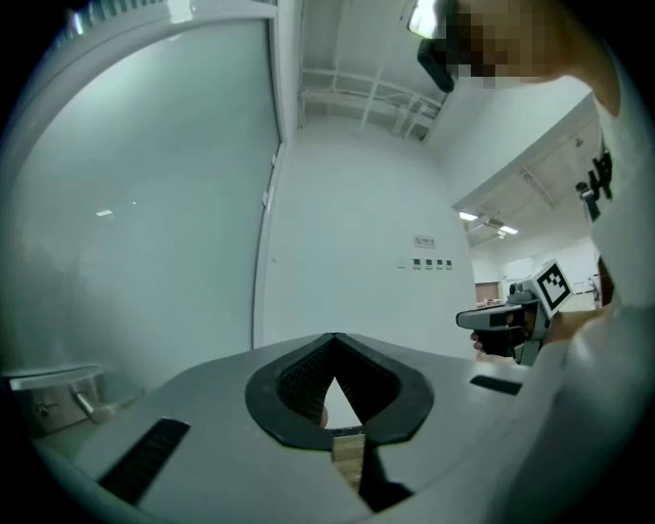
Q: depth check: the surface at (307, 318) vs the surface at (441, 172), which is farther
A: Seen from the camera, of the surface at (307, 318) and the surface at (441, 172) the further one is the surface at (441, 172).
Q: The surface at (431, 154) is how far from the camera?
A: The distance between the camera and the surface at (431, 154) comes out to 163.7 cm.
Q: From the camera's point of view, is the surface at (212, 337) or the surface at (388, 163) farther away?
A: Between the surface at (388, 163) and the surface at (212, 337), the greater distance from the camera belongs to the surface at (388, 163).
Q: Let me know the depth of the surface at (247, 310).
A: The z-distance from the camera to the surface at (247, 310) is 67.2 cm.
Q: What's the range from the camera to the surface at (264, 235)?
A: In this image, the depth of the surface at (264, 235) is roughly 86.2 cm.
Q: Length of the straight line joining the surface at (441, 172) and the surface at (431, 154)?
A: A straight line from the surface at (441, 172) to the surface at (431, 154) would be 36.3 cm long.
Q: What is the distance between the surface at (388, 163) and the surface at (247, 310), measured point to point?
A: As the crow flies, the surface at (388, 163) to the surface at (247, 310) is 183.1 cm.
